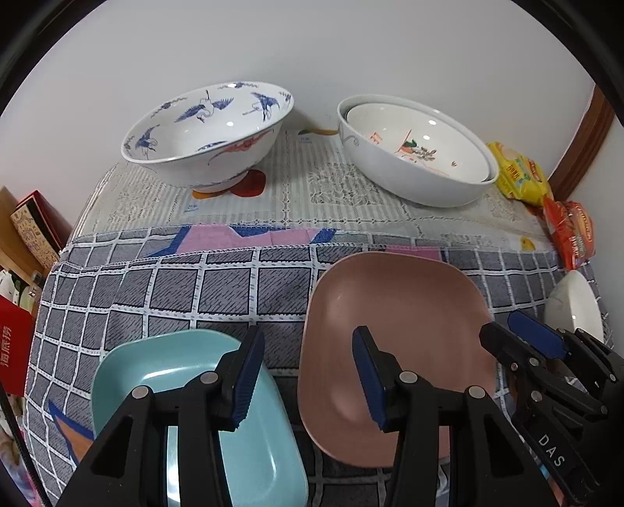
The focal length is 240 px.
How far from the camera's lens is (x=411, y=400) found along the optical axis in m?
0.06

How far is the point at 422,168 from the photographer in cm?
16.2

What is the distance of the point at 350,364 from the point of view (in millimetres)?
145

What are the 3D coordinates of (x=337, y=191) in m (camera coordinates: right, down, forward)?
(0.030, -0.082, 0.236)

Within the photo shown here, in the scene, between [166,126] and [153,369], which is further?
[166,126]

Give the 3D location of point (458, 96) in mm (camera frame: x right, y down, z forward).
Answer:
(234, -271, 243)

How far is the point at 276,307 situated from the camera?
0.16m

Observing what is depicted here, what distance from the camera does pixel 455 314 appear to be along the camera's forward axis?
0.522 ft

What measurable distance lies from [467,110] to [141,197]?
19.47 inches

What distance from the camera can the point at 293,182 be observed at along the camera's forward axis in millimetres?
241

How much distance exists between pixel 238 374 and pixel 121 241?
8.40 inches

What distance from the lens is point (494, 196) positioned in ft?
0.87

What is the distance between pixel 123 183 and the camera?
24.1cm

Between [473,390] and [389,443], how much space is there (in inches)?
3.22

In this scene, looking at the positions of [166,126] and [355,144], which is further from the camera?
[166,126]

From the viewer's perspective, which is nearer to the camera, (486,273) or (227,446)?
(227,446)

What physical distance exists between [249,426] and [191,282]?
108mm

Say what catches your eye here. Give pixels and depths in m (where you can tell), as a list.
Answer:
- teal plate (187, 374)
- pink plate (398, 335): 0.157 m
